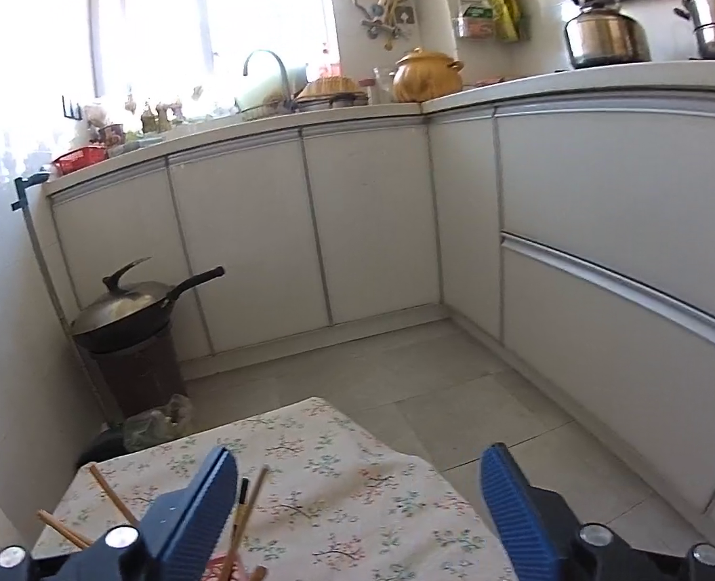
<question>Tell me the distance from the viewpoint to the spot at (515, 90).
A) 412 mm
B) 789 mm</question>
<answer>B)</answer>
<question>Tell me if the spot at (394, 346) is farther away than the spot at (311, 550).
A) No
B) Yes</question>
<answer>B)</answer>
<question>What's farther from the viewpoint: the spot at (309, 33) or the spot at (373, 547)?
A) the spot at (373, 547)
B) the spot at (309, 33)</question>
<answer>B)</answer>
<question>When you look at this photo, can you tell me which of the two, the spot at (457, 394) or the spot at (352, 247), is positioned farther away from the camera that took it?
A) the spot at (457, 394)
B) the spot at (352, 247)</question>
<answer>B)</answer>
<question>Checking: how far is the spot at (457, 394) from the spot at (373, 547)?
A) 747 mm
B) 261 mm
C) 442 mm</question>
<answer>A)</answer>
